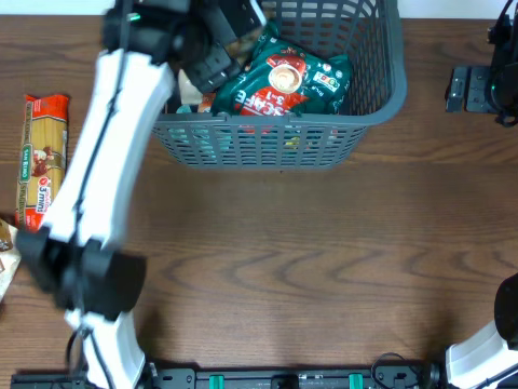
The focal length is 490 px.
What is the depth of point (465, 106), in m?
0.709
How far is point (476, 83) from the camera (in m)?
0.699
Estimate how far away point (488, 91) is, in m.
0.683
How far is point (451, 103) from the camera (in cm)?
73.2
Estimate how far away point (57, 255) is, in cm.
49.5
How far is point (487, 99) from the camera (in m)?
0.696
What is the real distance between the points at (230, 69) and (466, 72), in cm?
34.3
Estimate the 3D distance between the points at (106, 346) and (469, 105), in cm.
57.9
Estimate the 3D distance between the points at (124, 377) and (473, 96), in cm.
61.2
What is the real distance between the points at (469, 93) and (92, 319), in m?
0.576
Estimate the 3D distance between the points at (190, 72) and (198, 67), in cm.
1.3
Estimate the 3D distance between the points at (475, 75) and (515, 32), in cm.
10.0
